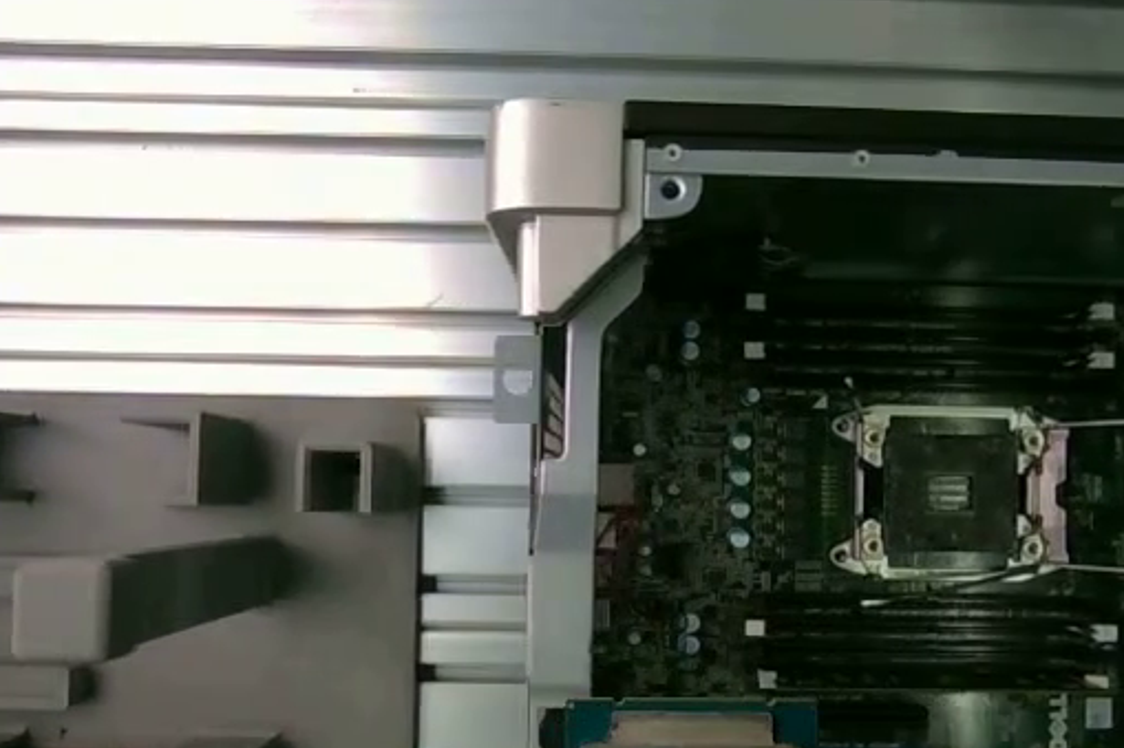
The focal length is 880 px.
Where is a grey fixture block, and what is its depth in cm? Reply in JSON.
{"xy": [85, 612], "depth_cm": 24.5}
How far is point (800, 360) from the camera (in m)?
0.377
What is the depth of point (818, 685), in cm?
37.4
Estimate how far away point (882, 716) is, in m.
0.375
